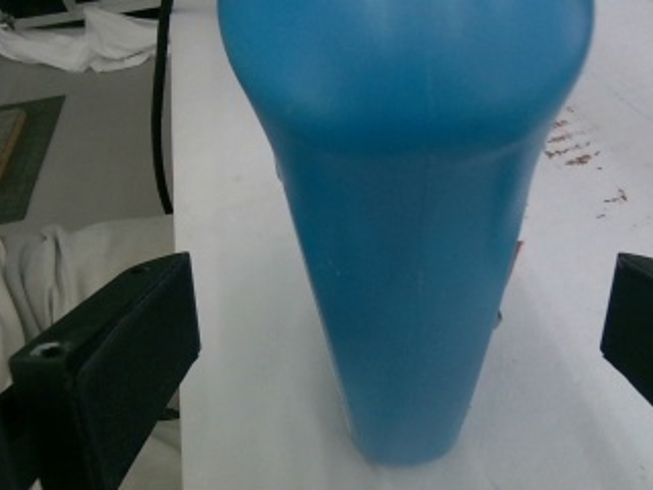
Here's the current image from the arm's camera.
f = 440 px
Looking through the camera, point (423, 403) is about 11.3 centimetres away.
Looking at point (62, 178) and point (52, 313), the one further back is point (62, 178).
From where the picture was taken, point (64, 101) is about 158.0 centimetres away.
